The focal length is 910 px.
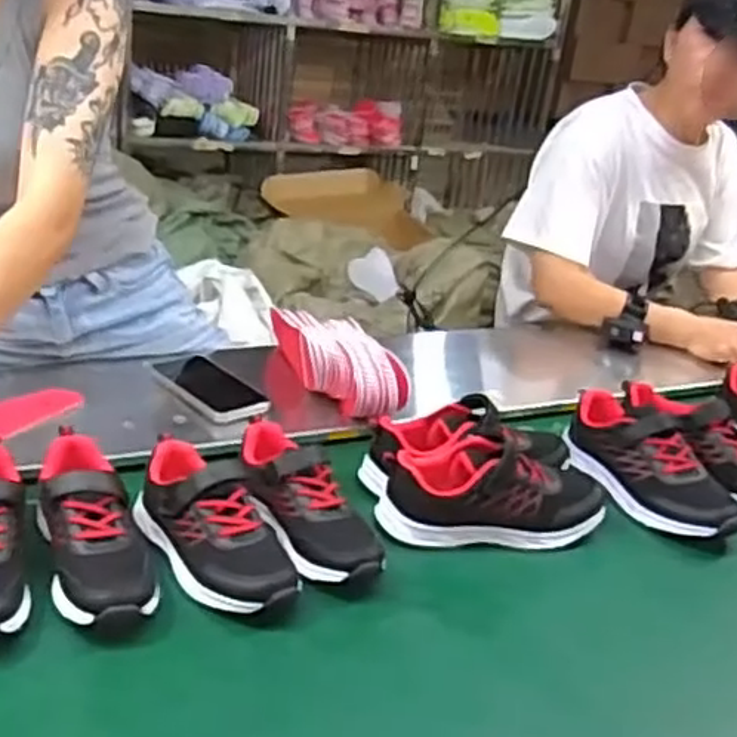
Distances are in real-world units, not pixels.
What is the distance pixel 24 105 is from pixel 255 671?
588 millimetres

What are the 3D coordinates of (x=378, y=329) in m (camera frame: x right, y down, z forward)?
(0.021, -0.088, 2.057)

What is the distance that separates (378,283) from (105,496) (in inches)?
61.19

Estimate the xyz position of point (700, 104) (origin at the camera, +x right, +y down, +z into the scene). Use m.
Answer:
(0.491, -0.391, 1.370)

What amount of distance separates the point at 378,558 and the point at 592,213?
0.813 m

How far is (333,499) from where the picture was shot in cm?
82.6

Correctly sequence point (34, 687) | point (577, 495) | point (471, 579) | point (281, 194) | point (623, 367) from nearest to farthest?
point (34, 687) < point (471, 579) < point (577, 495) < point (623, 367) < point (281, 194)

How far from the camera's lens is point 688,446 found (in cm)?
100.0

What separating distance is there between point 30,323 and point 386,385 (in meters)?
0.409

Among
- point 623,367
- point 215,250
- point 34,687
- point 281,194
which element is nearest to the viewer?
point 34,687

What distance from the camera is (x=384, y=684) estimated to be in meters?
0.708

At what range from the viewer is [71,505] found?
75.3 centimetres

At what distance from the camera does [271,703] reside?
2.229 feet

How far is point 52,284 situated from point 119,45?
27.9 cm

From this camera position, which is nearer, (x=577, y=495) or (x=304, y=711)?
(x=304, y=711)

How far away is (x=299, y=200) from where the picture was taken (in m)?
2.791

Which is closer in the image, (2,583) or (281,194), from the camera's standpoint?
(2,583)

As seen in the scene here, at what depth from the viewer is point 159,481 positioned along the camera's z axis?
82.6 centimetres

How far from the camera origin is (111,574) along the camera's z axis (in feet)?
2.385

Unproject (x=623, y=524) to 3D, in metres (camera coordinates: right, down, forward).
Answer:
(0.261, 0.160, 0.939)

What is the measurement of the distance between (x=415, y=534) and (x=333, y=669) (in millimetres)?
193

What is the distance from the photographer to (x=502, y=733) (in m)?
0.682

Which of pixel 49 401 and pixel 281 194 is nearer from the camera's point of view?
pixel 49 401
